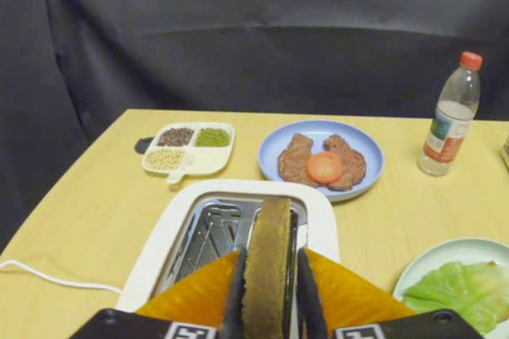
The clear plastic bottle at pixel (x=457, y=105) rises two hundred twenty-six millimetres from the tabletop.
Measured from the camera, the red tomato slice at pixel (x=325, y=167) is four hundred forty-seven millimetres away.
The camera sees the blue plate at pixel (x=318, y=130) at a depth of five hundred fifty-six millimetres.
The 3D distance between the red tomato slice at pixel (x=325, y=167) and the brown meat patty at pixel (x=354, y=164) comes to fifty-five millimetres.
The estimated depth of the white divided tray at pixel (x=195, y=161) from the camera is four hundred seventy-nine millimetres.
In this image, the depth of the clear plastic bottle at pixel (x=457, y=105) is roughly three hundred seventy-nine millimetres.
